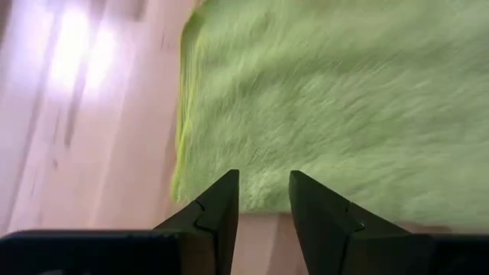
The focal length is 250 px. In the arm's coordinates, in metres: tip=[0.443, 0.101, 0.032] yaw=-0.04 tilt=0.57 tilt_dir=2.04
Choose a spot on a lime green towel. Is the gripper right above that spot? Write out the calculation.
Lime green towel: pixel (335, 91)
Where the gripper would land: (282, 180)
Offset right in the image ≈ 0.031 m
Offset up in the image ≈ 0.049 m
Image right, in the arm's axes = (cos(yaw), sin(yaw)) = (cos(-0.04), sin(-0.04)) = (0.999, -0.040)
Image up, in the arm's axes = (-sin(yaw), cos(yaw)) = (0.040, 0.999)
Move = offset right × image right + offset up × image up = 0.031 × (0.999, -0.040) + 0.049 × (0.040, 0.999) = (0.033, 0.048) m
New position = tip + move = (0.443, 0.101) + (0.033, 0.048) = (0.476, 0.149) m
Distance to move = √(0.033² + 0.048²) = 0.058 m
Lined up (within 0.02 m)? 0.058 ≥ 0.02, so no
